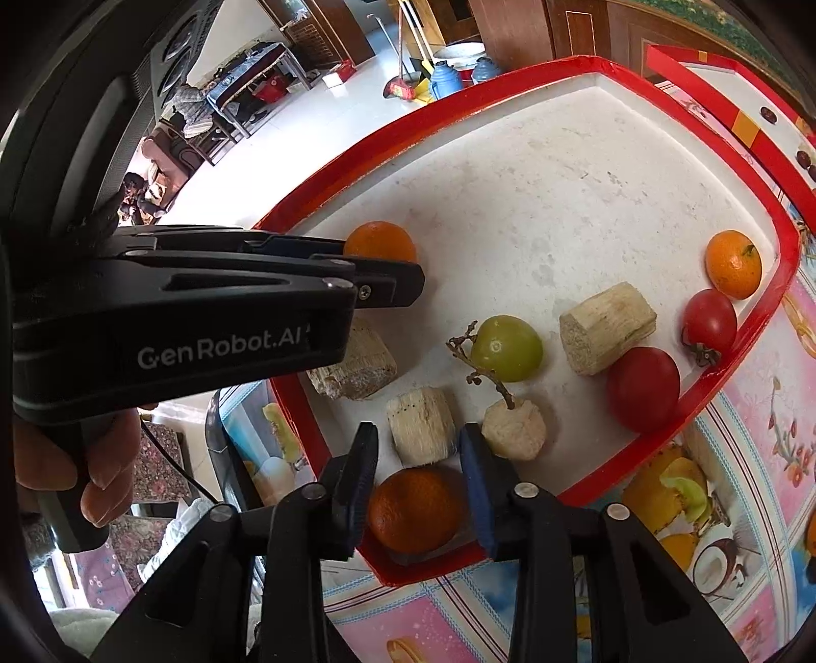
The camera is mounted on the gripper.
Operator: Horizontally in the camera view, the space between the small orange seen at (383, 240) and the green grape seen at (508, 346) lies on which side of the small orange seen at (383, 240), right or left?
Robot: right
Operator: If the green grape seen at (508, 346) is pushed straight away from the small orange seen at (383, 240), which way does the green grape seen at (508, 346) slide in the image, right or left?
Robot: right
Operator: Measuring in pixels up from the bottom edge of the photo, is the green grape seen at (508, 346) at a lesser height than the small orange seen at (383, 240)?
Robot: yes
